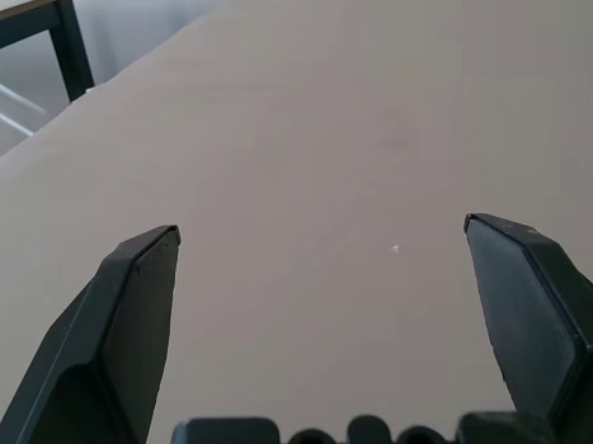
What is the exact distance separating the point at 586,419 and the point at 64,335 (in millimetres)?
87

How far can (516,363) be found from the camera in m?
0.098

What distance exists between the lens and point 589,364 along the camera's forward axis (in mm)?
81

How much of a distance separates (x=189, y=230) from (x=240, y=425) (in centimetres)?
21.1

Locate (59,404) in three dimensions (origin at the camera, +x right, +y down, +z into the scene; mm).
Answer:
(-36, 27, 75)

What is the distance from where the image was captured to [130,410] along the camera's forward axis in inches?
3.38

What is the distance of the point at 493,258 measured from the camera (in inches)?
4.42

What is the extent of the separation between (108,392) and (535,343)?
0.075 meters

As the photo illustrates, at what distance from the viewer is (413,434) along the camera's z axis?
6.4 cm

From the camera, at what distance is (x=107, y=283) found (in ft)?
0.306

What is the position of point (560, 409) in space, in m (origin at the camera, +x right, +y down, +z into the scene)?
(0.044, 0.031, 0.084)

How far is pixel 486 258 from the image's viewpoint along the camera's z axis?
11.5 cm

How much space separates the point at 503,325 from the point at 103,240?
21.5cm

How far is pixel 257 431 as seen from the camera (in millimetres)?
66

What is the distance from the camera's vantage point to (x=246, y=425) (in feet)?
0.218

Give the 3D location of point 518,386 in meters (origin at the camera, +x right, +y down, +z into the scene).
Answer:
(0.042, 0.031, 0.096)
